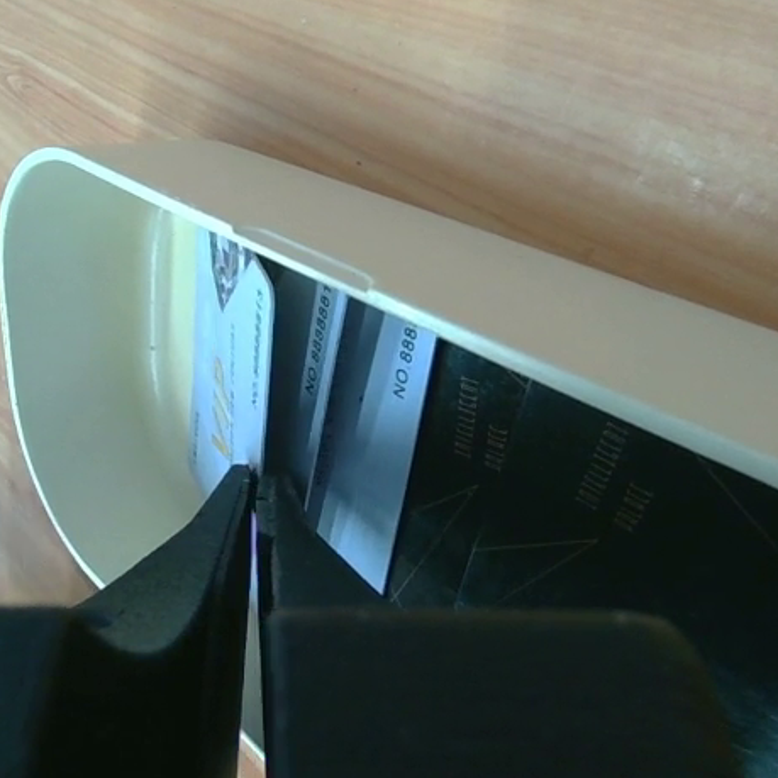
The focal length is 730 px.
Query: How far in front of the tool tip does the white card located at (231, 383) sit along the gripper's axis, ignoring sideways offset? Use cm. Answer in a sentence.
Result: The fingertips would draw level with the white card located at (231, 383) after a forward move of 2.3 cm.
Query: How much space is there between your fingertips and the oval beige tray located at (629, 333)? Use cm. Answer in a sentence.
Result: Distance from the claw tips to the oval beige tray located at (629, 333) is estimated at 8.3 cm.
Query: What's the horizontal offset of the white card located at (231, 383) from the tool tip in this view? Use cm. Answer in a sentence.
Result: For the fingers to line up with the white card located at (231, 383), the hand should shift 0.7 cm left.
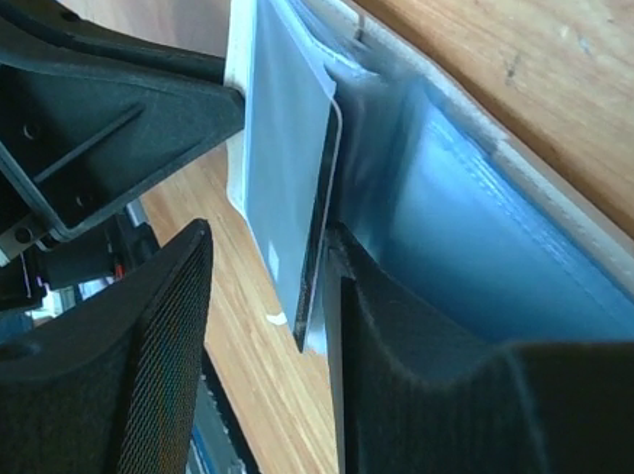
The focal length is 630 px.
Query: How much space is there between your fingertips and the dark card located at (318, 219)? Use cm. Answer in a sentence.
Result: Distance from the claw tips to the dark card located at (318, 219) is estimated at 1.3 cm.
